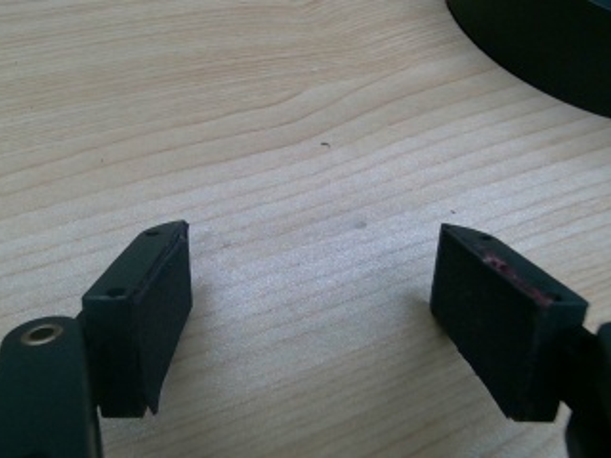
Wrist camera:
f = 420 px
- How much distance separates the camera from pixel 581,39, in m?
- ~0.139 m
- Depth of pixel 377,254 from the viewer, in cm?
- ~12.0 cm
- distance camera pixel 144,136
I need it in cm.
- ~13.4 cm
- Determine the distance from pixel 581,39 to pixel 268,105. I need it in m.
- ~0.103 m
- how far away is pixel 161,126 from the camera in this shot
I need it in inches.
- ~5.4 in
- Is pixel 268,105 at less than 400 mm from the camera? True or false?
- true
